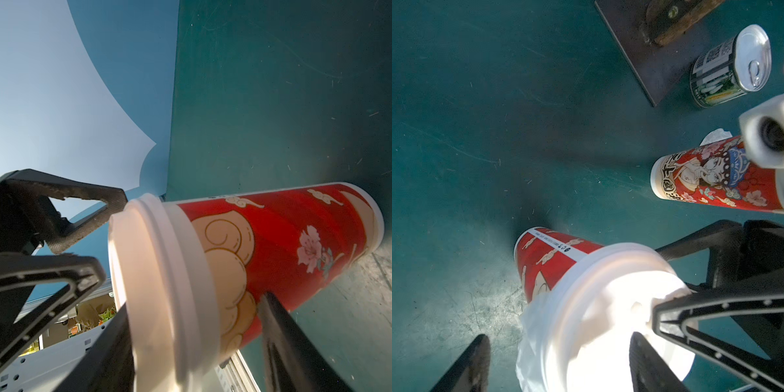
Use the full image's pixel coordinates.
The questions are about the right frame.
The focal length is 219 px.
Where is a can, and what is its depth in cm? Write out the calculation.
Position in the image: (732, 66)
Edge pixels: (717, 45), (746, 93)
Size in pixels = √((746 − 717)² + (93 − 45)²) = 56 px
Physical size ≈ 7.0 cm
Depth = focal length × physical size / size in pixels = 219 × 7.0 / 56 = 27.4 cm
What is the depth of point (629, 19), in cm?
28.1
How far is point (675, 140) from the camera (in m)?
0.329
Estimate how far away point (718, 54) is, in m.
0.289
